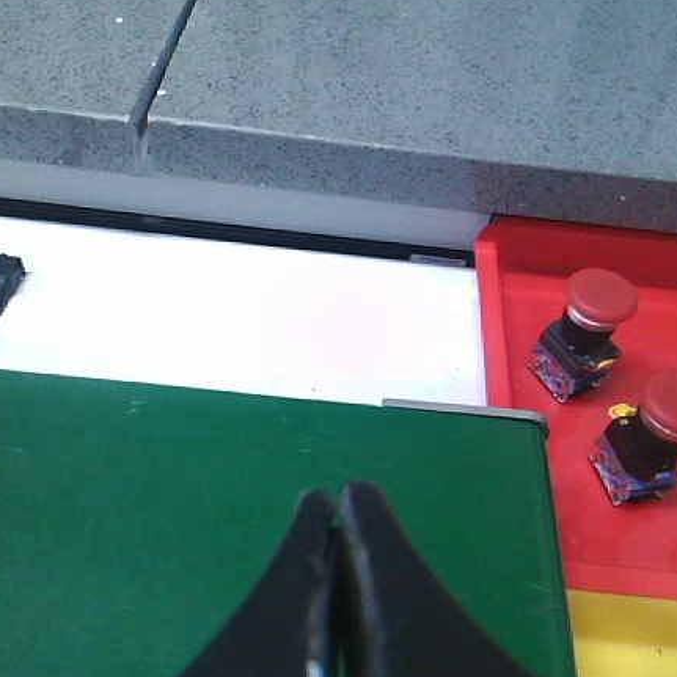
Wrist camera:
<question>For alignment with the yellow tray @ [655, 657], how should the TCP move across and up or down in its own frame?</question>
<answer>0.148 metres right and 0.194 metres down</answer>
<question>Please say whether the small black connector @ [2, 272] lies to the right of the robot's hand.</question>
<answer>No</answer>
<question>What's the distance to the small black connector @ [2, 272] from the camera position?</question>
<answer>0.477 metres</answer>
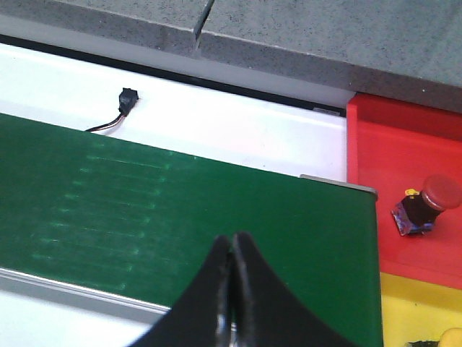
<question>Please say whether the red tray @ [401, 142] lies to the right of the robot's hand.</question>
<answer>Yes</answer>
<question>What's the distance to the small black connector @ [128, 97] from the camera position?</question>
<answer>0.479 metres</answer>
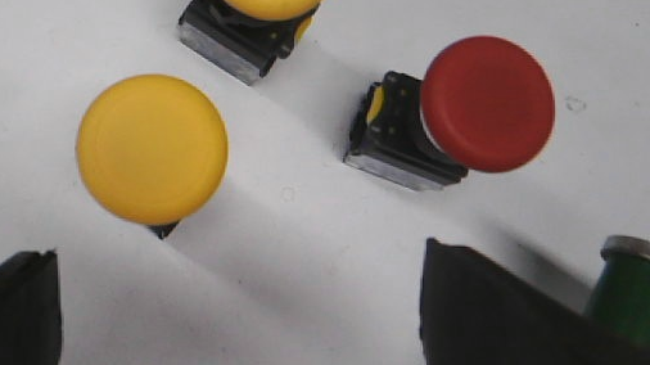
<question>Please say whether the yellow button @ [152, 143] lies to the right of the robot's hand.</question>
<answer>No</answer>
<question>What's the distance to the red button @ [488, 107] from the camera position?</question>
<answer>0.175 metres</answer>
